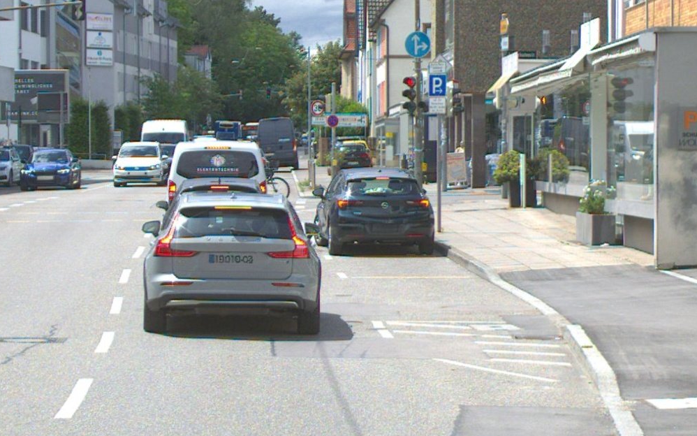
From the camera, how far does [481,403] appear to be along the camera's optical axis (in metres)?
18.0

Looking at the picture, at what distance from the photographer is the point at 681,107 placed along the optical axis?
3411 cm

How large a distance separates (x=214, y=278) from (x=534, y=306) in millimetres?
7169

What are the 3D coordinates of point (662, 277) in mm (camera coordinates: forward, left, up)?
(33303, -4357, -824)

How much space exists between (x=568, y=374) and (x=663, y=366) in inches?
37.0

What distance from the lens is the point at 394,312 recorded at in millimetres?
29062

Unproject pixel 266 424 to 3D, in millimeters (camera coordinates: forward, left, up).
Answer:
(16355, 563, -1402)

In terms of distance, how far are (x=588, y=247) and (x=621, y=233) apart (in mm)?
656

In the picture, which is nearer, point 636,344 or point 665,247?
point 636,344

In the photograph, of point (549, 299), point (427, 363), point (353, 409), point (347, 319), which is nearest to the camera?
point (353, 409)

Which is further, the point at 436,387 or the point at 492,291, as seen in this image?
the point at 492,291

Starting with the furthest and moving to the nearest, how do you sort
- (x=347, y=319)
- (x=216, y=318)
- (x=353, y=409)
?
(x=347, y=319)
(x=216, y=318)
(x=353, y=409)

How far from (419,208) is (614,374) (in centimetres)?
2076

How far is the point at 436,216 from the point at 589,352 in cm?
1679

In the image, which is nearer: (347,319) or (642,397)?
(642,397)

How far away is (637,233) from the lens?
131 feet

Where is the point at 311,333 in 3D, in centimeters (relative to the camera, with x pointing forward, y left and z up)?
(2587, 40, -124)

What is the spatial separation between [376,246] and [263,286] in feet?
62.1

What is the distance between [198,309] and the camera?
79.3 ft

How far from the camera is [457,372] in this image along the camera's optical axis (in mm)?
20925

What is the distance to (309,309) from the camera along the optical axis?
80.6ft

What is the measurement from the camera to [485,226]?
47.9m

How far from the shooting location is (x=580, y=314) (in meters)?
28.6
